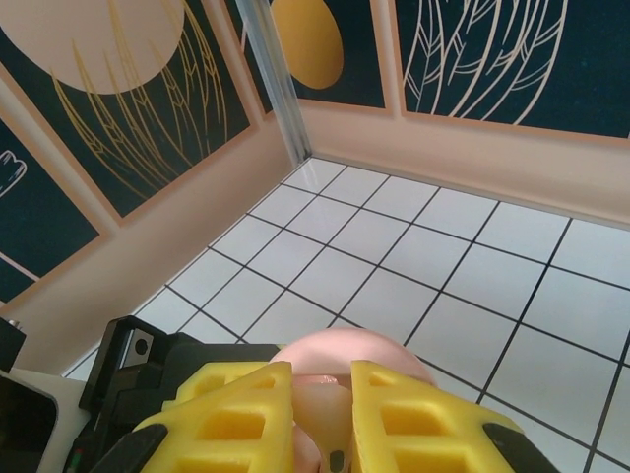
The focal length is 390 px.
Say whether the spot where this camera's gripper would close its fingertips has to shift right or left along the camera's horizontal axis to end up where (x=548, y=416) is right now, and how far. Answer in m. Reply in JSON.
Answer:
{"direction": "right", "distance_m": 0.229}

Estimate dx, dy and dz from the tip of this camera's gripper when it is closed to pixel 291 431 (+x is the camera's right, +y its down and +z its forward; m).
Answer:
(-0.006, -0.003, -0.029)

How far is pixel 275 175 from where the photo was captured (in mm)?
832

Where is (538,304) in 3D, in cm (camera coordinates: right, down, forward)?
(27.1, 7.8, 46.6)

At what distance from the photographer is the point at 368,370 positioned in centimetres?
8.4

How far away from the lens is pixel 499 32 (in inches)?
19.03

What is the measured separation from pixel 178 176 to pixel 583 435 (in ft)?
2.205

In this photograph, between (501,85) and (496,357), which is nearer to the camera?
(496,357)

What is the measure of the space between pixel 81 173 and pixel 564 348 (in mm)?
682

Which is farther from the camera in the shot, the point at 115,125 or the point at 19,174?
the point at 115,125

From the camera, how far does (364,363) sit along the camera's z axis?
0.289 feet

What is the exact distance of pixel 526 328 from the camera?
450 mm

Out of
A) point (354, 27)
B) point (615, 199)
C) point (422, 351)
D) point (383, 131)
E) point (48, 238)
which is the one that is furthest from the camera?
point (383, 131)

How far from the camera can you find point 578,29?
0.431 meters

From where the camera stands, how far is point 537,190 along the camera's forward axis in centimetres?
58.9

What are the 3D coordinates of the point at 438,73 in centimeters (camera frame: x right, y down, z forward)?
(18.4, -24.8, 57.3)

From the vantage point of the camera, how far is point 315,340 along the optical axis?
101 millimetres

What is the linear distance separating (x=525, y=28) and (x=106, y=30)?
1.840 feet

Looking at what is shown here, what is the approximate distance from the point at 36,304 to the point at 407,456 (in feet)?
2.257

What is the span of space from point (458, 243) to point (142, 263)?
53.4 cm

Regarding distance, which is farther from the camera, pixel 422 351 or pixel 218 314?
pixel 218 314

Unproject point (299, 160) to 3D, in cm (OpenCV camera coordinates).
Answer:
(-3.4, -18.5, 89.6)

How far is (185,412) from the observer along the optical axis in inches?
2.65

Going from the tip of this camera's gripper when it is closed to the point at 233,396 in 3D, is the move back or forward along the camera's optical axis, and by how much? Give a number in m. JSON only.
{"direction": "back", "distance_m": 0.020}

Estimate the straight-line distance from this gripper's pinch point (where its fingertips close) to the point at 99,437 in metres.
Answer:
0.077

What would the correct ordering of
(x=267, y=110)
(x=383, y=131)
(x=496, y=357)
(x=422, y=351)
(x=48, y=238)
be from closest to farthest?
1. (x=496, y=357)
2. (x=422, y=351)
3. (x=48, y=238)
4. (x=383, y=131)
5. (x=267, y=110)

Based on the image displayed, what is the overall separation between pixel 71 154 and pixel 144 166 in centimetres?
11.1
